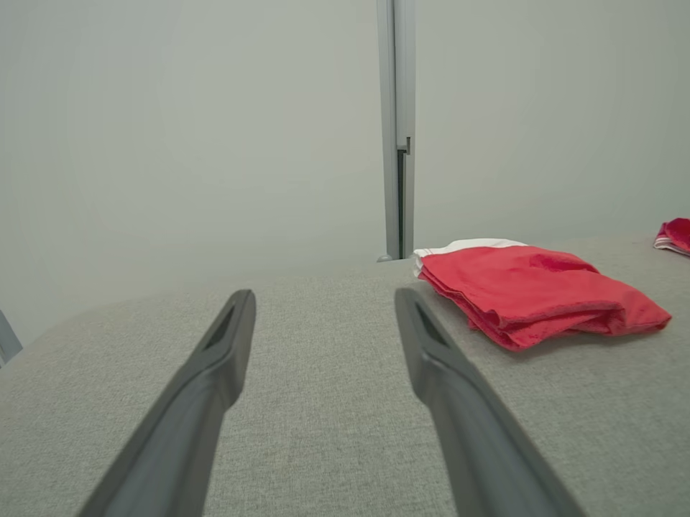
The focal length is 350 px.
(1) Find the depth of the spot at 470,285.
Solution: 0.329m
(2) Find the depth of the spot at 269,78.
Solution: 0.681m
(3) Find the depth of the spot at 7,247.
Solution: 0.745m
